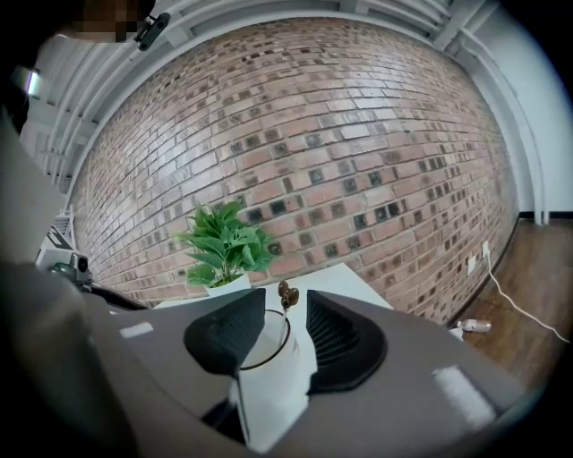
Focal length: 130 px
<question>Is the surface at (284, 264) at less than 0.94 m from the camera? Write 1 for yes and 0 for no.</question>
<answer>1</answer>
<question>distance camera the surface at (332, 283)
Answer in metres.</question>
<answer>0.321 m</answer>
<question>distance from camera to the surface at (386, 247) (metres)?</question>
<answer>0.404 m</answer>
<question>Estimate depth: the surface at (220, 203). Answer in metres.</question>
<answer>0.425 m</answer>
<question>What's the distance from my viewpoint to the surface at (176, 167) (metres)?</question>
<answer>0.427 m</answer>
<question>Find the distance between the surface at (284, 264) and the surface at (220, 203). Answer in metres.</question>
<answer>0.292 m</answer>
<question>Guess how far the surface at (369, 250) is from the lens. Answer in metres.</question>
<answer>0.408 m</answer>
